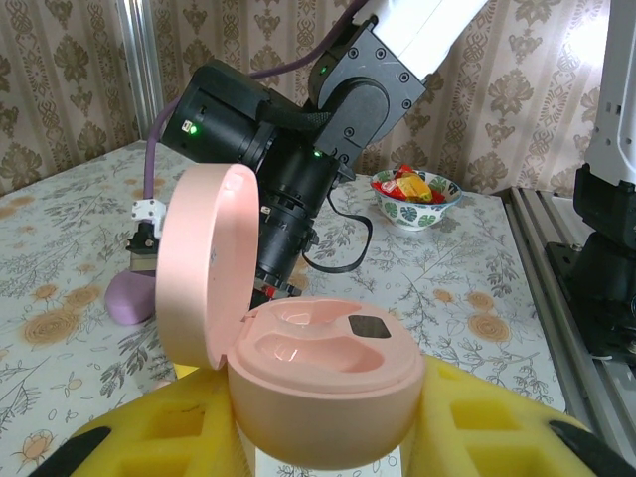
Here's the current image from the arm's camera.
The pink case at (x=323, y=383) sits 6.1 cm from the camera.
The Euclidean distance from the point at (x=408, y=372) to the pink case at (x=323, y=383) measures 1.7 cm.
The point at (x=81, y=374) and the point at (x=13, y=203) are 36.5 cm apart.
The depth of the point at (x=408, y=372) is 6.8 cm.
